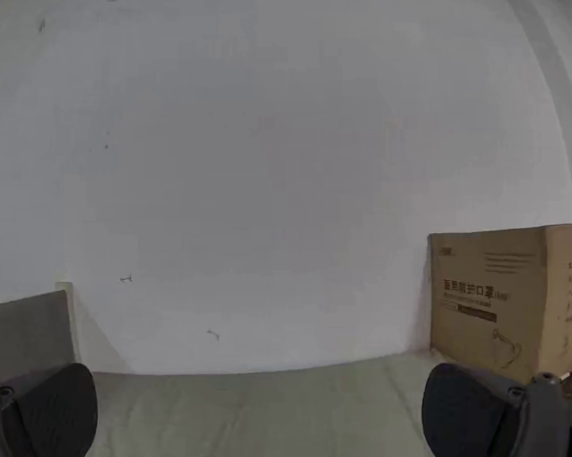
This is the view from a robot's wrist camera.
From the camera's point of view, which is nearer: the surface at (241, 426) or the surface at (51, 130)?
A) the surface at (241, 426) B) the surface at (51, 130)
=> A
Which of the surface at (427, 155) and the surface at (130, 260) is at the greater distance from the camera?
A) the surface at (427, 155) B) the surface at (130, 260)
=> A
If you stretched a string from the surface at (51, 130) straight to the surface at (75, 155), how long would it be?
A) 213 millimetres B) 103 millimetres
=> A
The surface at (111, 362) is how far from the camera?
A) 2127 millimetres B) 4662 millimetres C) 971 millimetres D) 443 millimetres
=> C
